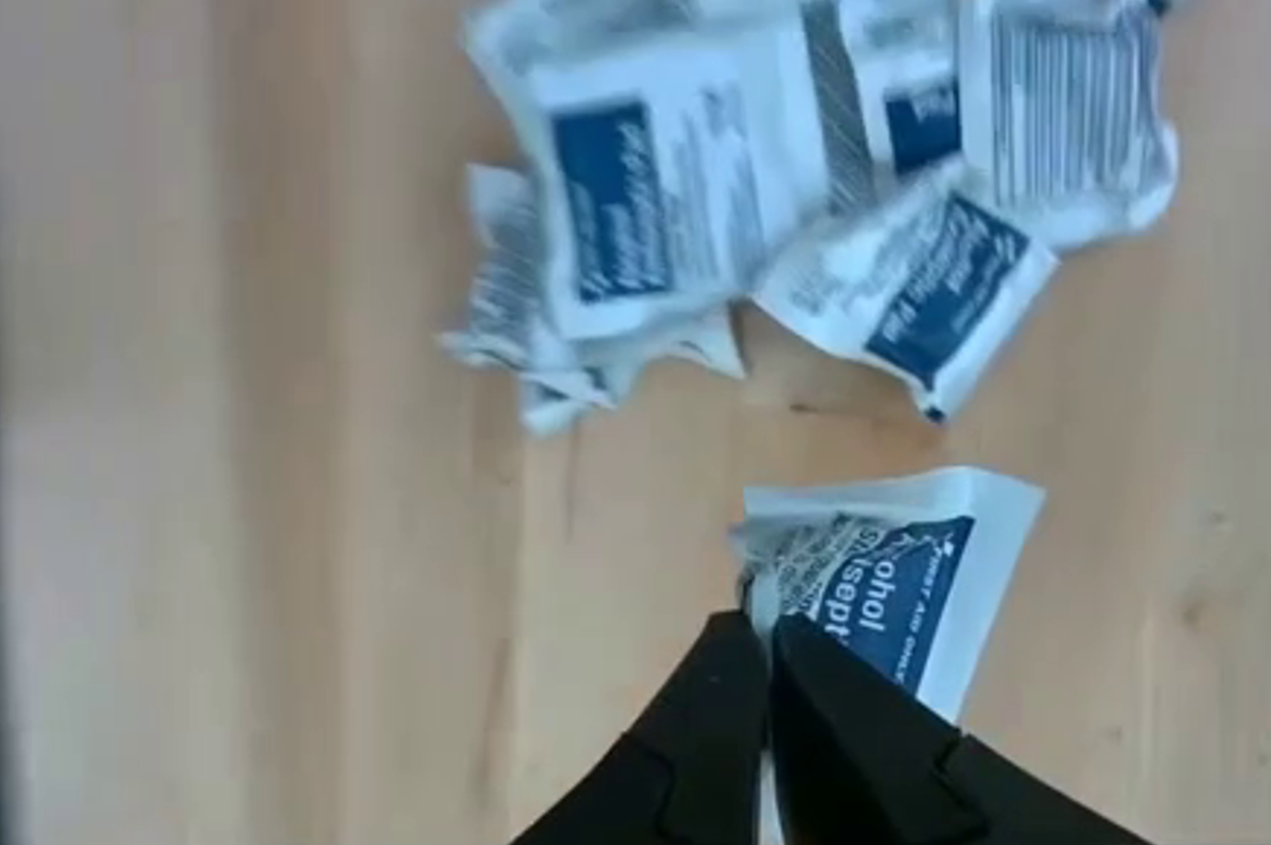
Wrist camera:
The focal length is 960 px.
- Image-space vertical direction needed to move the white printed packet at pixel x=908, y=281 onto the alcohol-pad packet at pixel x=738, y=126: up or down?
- up
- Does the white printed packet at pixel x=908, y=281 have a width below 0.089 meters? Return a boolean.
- true
